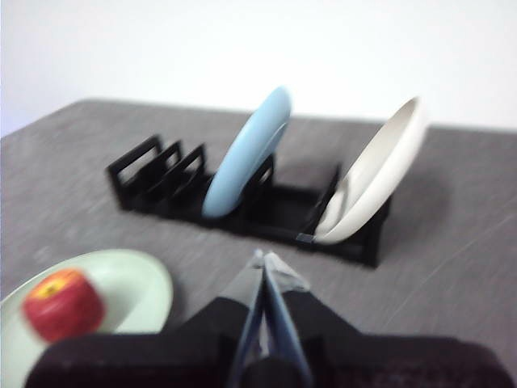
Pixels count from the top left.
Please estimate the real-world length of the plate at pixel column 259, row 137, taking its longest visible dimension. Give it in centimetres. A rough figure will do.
Around 19 centimeters
